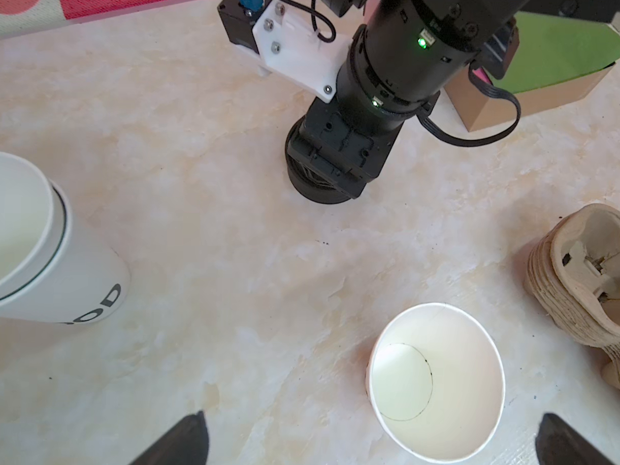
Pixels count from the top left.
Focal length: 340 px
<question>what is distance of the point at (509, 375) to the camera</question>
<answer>11.8 inches.</answer>
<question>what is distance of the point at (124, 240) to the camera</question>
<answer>14.1 inches.</answer>
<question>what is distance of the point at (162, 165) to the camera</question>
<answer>15.2 inches.</answer>
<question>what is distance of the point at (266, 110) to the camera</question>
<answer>16.3 inches.</answer>
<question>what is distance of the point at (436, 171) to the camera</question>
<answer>15.2 inches.</answer>
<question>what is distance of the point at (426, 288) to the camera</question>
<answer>13.1 inches.</answer>
